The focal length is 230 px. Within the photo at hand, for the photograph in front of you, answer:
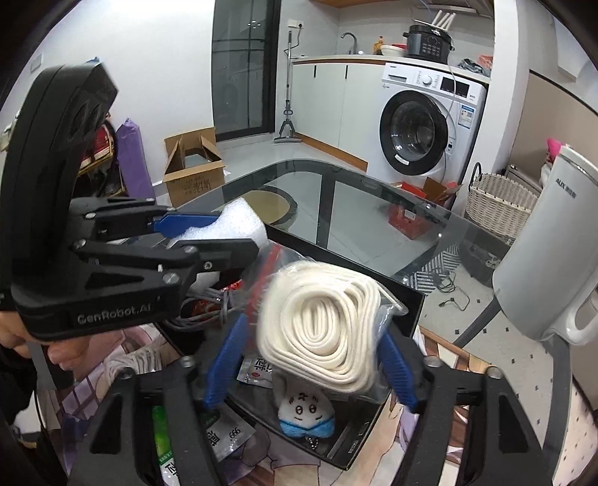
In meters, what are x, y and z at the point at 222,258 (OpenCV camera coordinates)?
(-0.047, 0.000, 0.118)

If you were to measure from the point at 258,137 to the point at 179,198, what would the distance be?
130.4 cm

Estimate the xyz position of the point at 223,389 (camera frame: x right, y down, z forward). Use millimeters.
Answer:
(-33, 49, 72)

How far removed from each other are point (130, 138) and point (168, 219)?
1.10m

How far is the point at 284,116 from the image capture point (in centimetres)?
195.7

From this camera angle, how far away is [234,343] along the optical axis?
0.09 m

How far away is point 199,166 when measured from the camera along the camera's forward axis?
100.1 cm

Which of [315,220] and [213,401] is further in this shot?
[315,220]

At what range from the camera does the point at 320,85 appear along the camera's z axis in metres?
1.50

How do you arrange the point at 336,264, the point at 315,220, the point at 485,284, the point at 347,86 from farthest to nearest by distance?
the point at 347,86
the point at 315,220
the point at 485,284
the point at 336,264

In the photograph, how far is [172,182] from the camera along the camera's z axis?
3.168 feet

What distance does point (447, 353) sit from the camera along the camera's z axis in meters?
0.18

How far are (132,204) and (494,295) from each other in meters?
0.41

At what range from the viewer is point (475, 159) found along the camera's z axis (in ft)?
2.70

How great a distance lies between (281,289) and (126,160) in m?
1.22

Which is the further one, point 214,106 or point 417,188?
point 214,106

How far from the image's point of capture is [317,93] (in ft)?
5.17
